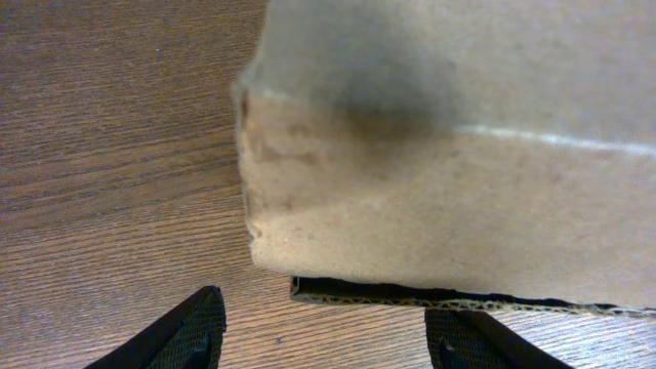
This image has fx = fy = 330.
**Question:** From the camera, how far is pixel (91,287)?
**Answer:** About 0.145 m.

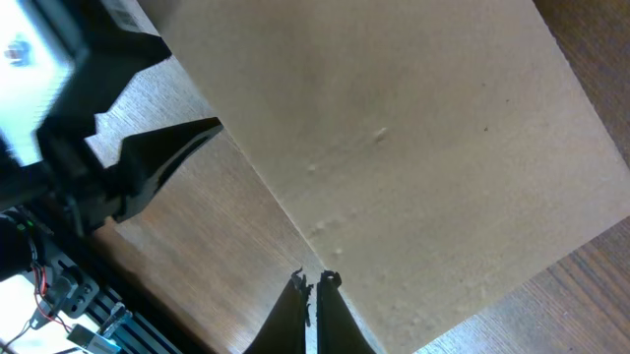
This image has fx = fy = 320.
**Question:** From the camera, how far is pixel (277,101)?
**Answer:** About 0.134 m.

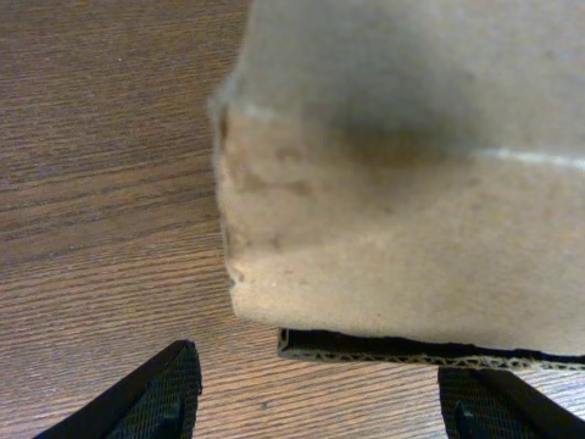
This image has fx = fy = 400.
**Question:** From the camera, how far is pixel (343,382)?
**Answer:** About 0.151 m.

